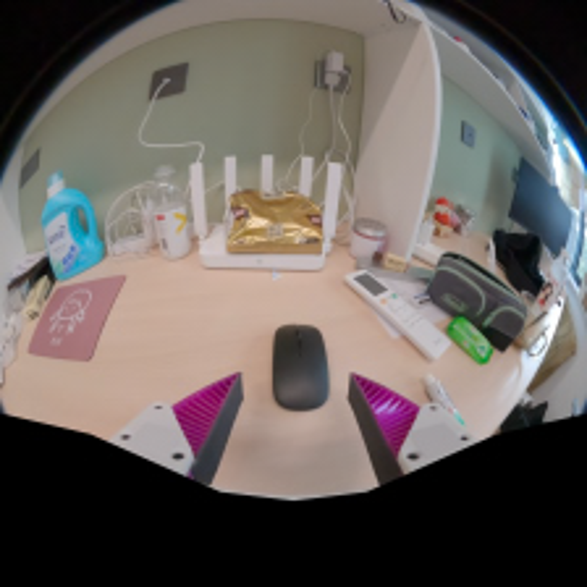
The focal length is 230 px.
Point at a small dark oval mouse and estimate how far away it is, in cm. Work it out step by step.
Position in the image: (300, 365)
Opposite edges: (273, 368), (326, 368)
Apparent size = 326 - 273 = 53 px
Real size ≈ 5.3 cm
Distance = focal length · real size / apparent size = 230 · 5.3 / 53 = 23.0 cm
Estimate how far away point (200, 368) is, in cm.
23.7
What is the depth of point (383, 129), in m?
0.360
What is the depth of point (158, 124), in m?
0.327
